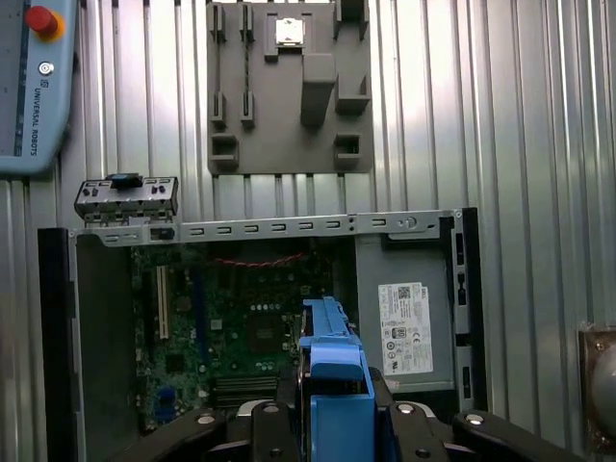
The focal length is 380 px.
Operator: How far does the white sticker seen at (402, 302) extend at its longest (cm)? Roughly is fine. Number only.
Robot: 8
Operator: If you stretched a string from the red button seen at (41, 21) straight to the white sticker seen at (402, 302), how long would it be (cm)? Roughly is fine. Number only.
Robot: 50
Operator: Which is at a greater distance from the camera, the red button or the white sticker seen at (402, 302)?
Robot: red button
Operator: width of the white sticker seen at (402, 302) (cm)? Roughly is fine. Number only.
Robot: 4
